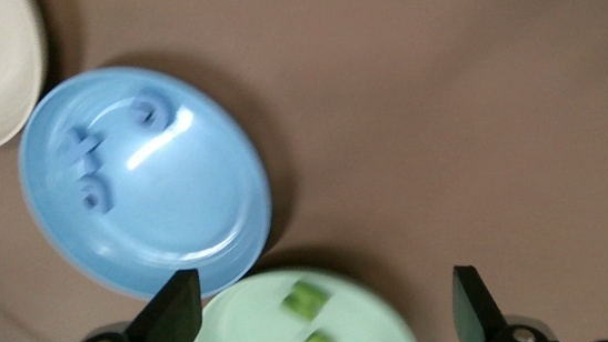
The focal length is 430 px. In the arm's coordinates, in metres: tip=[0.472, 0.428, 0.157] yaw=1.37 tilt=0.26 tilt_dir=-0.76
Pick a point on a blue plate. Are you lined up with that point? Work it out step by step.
Blue plate: pixel (146, 182)
Going straight down, the gripper lands at: (371, 125)
Error right in the picture ≈ -0.185 m
Error up in the picture ≈ -0.057 m
Picture right, in the arm's axes = (cos(yaw), sin(yaw)) = (cos(1.37), sin(1.37)) = (0.199, 0.980)
Picture up, in the arm's axes = (-sin(yaw), cos(yaw)) = (-0.980, 0.199)
Move = error right * picture right + error up * picture up = -0.185 * (0.199, 0.980) + (-0.057) * (-0.980, 0.199) = (0.019, -0.193) m
New position = tip + move = (0.472, 0.428) + (0.019, -0.193) = (0.491, 0.235) m
Distance to move = sqrt(0.019^2 + (-0.193)^2) = 0.194 m
Lined up (within 0.02 m)? 0.194 >= 0.02, so no
